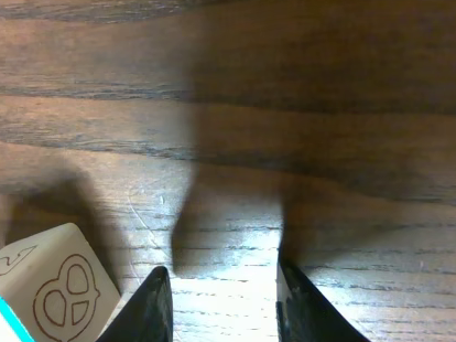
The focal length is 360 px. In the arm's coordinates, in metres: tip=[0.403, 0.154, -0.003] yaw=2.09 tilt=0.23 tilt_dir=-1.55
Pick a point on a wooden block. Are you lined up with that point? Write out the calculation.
Wooden block: pixel (24, 313)
Going straight down, the gripper lands at: (217, 278)
Offset right in the picture ≈ -0.040 m
Offset up in the picture ≈ 0.005 m, after correcting for the viewing angle (in raw pixels, the point is below the landing spot)
Picture right, in the arm's axes = (cos(yaw), sin(yaw)) = (cos(2.09), sin(2.09)) = (-0.496, 0.868)
Picture up, in the arm's axes = (-sin(yaw), cos(yaw)) = (-0.868, -0.496)
Move = offset right × picture right + offset up × picture up = -0.040 × (-0.496, 0.868) + 0.005 × (-0.868, -0.496) = (0.015, -0.037) m
Target = tip + move = (0.403, 0.154) + (0.015, -0.037) = (0.418, 0.117) m
Length of the move = √(0.015² + (-0.037)²) = 0.040 m
Lined up (within 0.02 m)? 0.040 ≥ 0.02, so no
